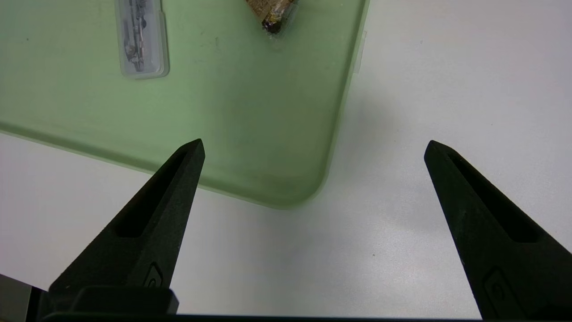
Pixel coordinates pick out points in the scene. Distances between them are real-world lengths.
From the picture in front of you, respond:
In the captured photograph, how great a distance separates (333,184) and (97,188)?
8.29 inches

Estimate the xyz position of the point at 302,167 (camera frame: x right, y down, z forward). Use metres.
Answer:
(0.011, 0.004, 0.223)

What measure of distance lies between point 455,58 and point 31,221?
39.2cm

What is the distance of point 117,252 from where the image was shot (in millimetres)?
69

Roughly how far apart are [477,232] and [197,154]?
0.316ft

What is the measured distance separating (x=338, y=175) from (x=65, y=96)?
0.251 m

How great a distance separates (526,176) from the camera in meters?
0.196

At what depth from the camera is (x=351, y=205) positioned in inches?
8.60

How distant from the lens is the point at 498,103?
0.196 m

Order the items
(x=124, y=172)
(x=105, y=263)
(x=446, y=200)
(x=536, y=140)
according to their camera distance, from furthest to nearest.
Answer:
(x=124, y=172), (x=536, y=140), (x=446, y=200), (x=105, y=263)

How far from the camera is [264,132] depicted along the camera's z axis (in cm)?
22.6

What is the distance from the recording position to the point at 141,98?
0.244m

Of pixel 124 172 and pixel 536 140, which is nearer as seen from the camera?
pixel 536 140

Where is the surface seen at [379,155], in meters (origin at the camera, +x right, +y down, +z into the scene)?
(0.066, -0.005, 0.213)

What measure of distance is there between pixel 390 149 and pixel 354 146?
0.085 feet

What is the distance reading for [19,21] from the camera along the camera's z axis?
0.861ft

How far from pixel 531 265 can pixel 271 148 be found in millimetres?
179

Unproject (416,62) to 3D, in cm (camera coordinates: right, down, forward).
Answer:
(9.1, -7.1, 20.4)

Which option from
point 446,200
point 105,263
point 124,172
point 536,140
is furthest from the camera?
point 124,172

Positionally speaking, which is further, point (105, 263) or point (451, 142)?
point (451, 142)

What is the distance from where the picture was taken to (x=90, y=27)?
249mm

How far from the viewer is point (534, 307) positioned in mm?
60

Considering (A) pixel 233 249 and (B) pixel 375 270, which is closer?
(B) pixel 375 270
